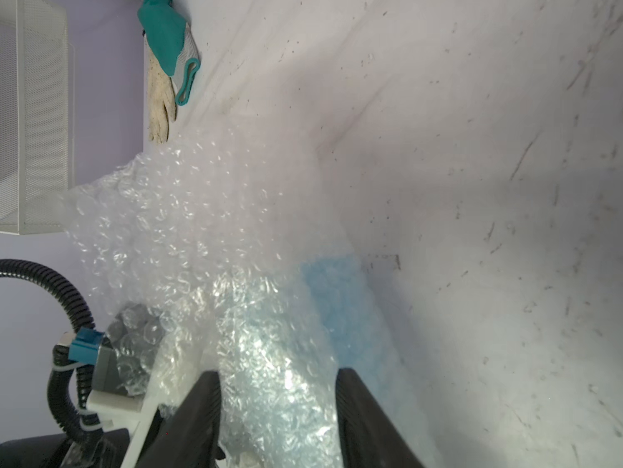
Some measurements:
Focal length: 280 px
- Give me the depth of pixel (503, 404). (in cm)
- about 14.6 cm
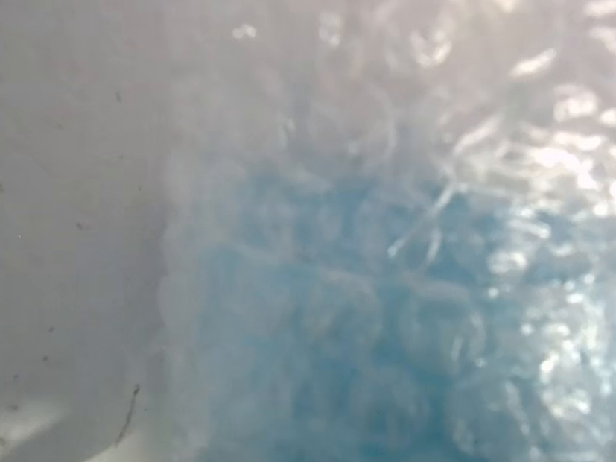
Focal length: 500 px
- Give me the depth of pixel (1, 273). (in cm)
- about 9.8 cm
